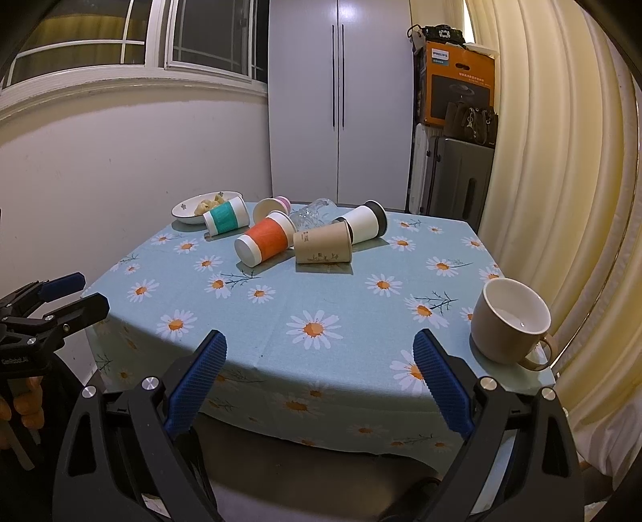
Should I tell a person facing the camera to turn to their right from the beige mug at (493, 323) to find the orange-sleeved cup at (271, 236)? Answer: Yes
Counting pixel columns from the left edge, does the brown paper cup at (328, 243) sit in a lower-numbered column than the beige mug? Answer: Yes
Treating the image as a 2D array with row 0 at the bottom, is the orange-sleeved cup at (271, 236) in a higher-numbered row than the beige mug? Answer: Yes
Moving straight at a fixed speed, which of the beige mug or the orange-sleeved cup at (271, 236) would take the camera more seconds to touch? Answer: The orange-sleeved cup
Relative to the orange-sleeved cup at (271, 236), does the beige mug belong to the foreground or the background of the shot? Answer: The foreground
